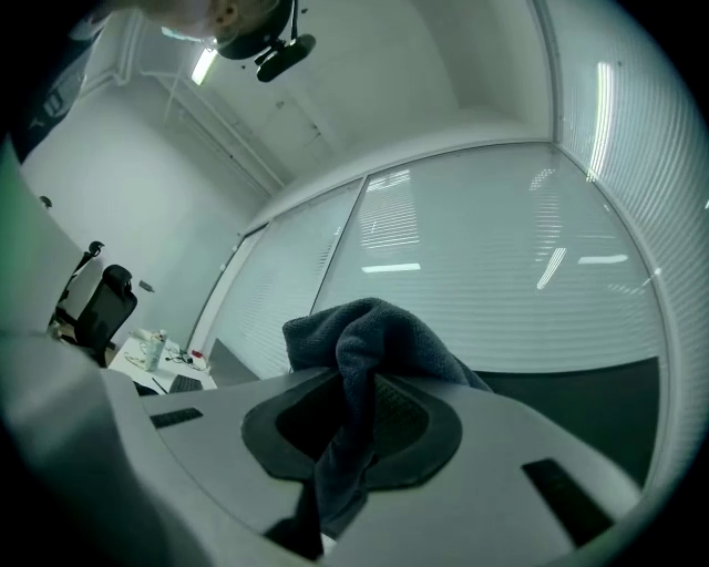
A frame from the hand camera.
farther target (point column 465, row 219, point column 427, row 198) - Point column 427, row 198.
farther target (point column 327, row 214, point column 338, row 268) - Point column 327, row 214.
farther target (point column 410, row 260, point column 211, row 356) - Point column 211, row 356.
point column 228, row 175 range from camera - 88.8 inches.
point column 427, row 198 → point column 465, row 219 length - 9.4 inches.
